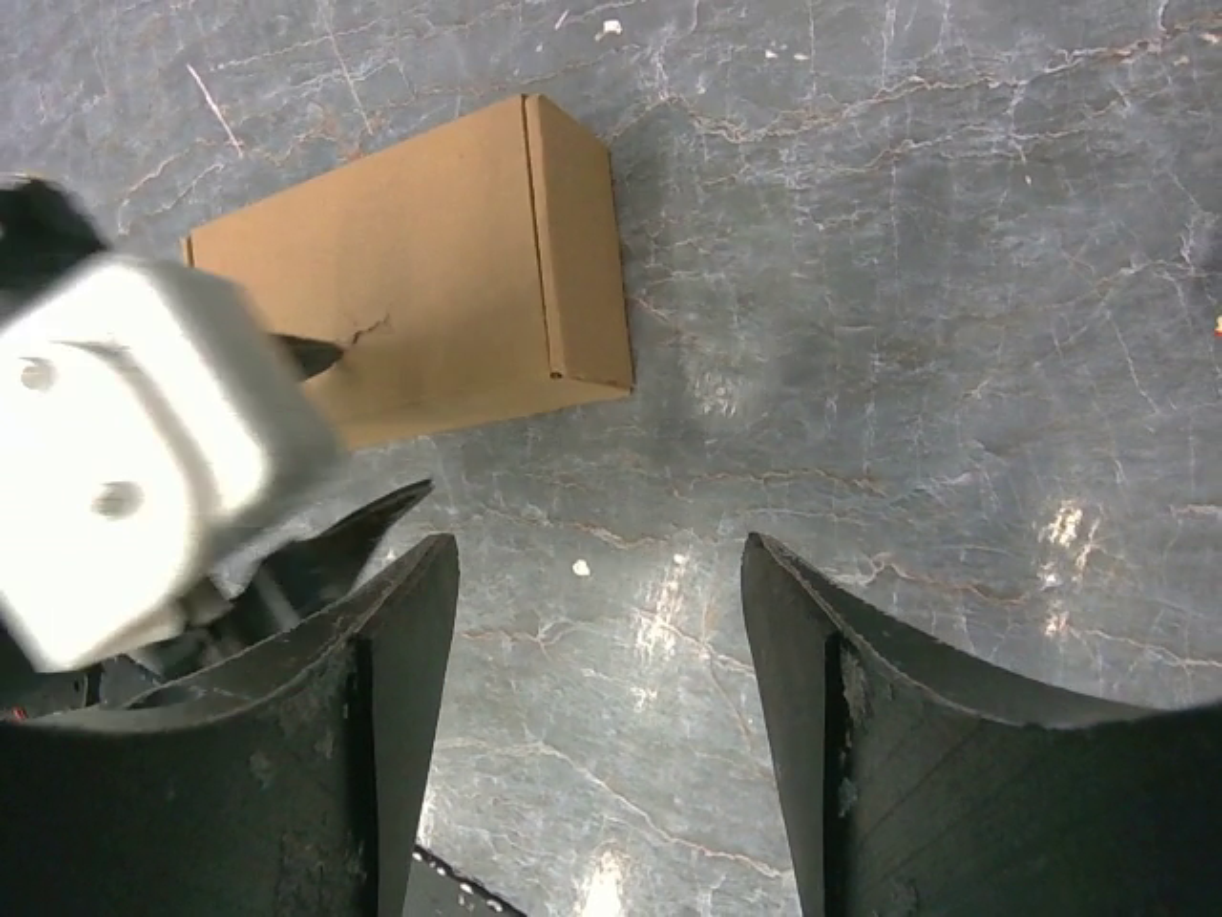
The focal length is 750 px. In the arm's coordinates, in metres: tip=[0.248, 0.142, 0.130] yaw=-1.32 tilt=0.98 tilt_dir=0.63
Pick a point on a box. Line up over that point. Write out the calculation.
Box: pixel (451, 256)
Going straight down, the gripper lands at: (765, 512)
Error right in the image ≈ -0.089 m
Error up in the image ≈ 0.086 m
Image right, in the arm's axes = (cos(yaw), sin(yaw)) = (cos(-1.32), sin(-1.32)) = (0.248, -0.969)
Image up, in the arm's axes = (-sin(yaw), cos(yaw)) = (0.969, 0.248)
Move = error right · image right + error up · image up = -0.089 · (0.248, -0.969) + 0.086 · (0.969, 0.248) = (0.061, 0.108) m
Target = tip + move = (0.248, 0.142) + (0.061, 0.108) = (0.309, 0.250) m
Length of the move = √(0.061² + 0.108²) = 0.124 m
Lined up before the move (within 0.02 m)? 0.124 ≥ 0.02, so no
